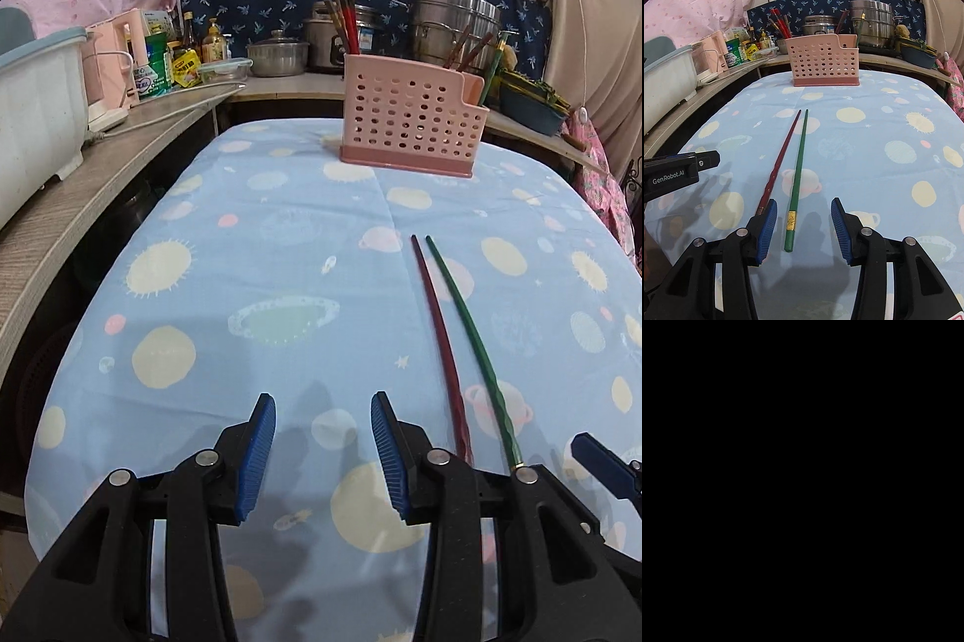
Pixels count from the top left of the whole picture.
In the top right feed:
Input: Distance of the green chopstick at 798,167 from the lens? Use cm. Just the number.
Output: 18.5
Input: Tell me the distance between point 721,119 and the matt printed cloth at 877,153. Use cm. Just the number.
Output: 35.2
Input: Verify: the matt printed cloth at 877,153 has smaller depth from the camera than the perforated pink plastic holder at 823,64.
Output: yep
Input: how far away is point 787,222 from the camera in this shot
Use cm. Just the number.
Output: 14.0
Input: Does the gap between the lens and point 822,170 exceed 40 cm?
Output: nope
